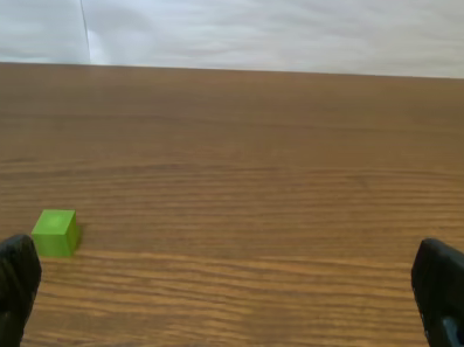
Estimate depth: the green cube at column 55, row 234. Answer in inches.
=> Close to 11.6 in.
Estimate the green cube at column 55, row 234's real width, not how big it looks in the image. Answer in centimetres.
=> 3.5 cm
